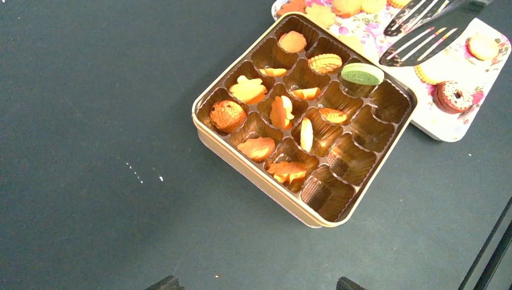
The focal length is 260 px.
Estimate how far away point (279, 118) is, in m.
0.276
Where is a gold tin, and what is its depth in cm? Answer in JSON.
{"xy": [343, 160], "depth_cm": 29.7}
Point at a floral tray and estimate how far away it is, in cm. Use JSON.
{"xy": [445, 126], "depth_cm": 32.9}
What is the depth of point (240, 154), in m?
0.241
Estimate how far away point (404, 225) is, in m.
0.289
